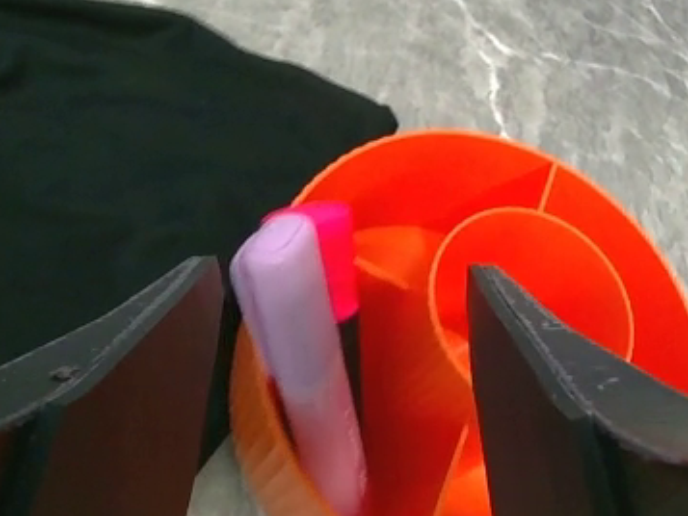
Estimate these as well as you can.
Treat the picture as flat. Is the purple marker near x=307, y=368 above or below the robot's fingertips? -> below
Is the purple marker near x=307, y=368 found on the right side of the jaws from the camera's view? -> no
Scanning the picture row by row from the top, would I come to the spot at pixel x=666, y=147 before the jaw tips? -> yes
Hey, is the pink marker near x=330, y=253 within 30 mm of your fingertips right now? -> no
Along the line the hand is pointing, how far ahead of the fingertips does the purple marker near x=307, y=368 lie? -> approx. 7 mm
